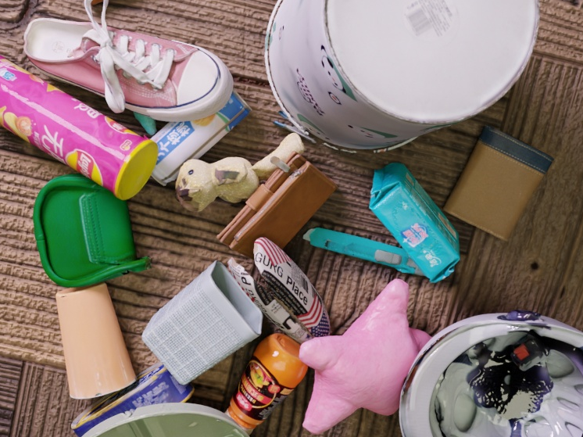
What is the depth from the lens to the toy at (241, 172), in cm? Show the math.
Edges: (174, 185), (304, 150)
True size across the line of sight ~ 15.2 cm
Size in pixels = sqrt((304 - 174)**2 + (185 - 150)**2) = 135 px
Focal length ~ 720 px
Depth = focal length * true size / size in pixels = 720 * 15.2 / 135 = 81.1 cm
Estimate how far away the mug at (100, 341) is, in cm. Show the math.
Edges: (87, 287), (104, 395)
True size across the line of sight ~ 12.9 cm
Size in pixels = sqrt((104 - 87)**2 + (395 - 287)**2) = 109 px
Depth = focal length * true size / size in pixels = 720 * 12.9 / 109 = 85.2 cm
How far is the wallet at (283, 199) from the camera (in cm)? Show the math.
Edges: (315, 166), (240, 254)
True size across the line of sight ~ 13.0 cm
Size in pixels = sqrt((315 - 240)**2 + (254 - 166)**2) = 116 px
Depth = focal length * true size / size in pixels = 720 * 13.0 / 116 = 80.7 cm
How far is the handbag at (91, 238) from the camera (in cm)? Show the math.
Edges: (69, 174), (101, 283)
True size across the line of sight ~ 13.1 cm
Size in pixels = sqrt((101 - 69)**2 + (283 - 174)**2) = 114 px
Depth = focal length * true size / size in pixels = 720 * 13.1 / 114 = 82.7 cm
